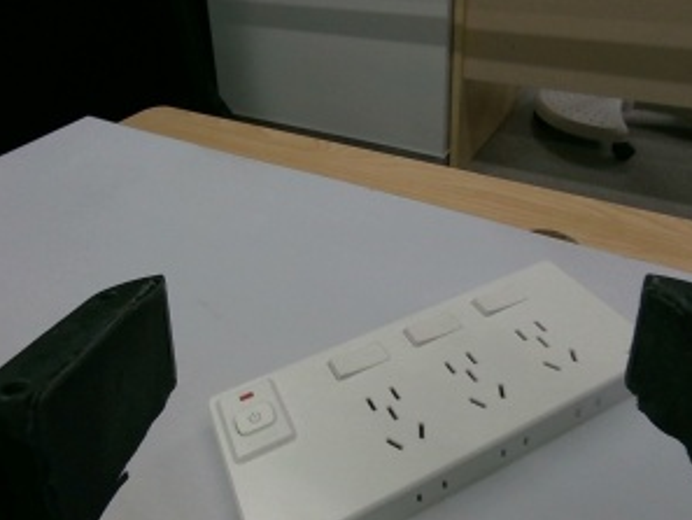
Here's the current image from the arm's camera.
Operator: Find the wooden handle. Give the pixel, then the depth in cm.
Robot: wooden handle not found
Operator: Can you tell if the spot at pixel (357, 325) is closer to the camera than the spot at pixel (597, 367)? (Y/N)
Robot: N
Operator: is there a power strip here
(Y/N)
Robot: Y
Operator: So how far away from us is the spot at pixel (50, 311) in this picture in cm? Leave out the unit.
Robot: 34.7
